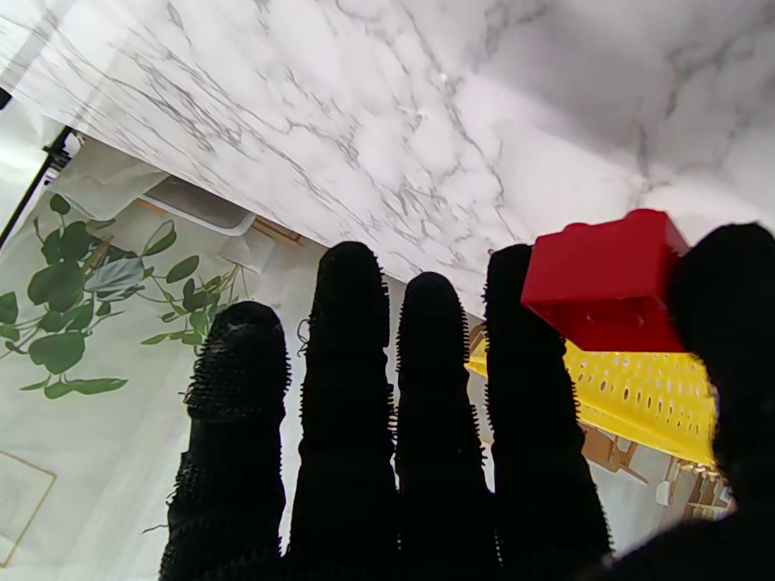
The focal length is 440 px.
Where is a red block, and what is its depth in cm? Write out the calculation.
Pixel: (601, 265)
Opposite edges: (526, 277), (668, 281)
Apparent span = √((668 - 526)² + (281 - 277)²) = 142 px
True span ≈ 2.8 cm
Depth = focal length × true span / apparent span = 440 × 2.8 / 142 = 8.7 cm
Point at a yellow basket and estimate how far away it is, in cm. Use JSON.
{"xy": [645, 392], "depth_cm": 24.7}
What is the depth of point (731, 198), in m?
0.144
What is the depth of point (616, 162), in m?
0.152
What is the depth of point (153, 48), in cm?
22.1
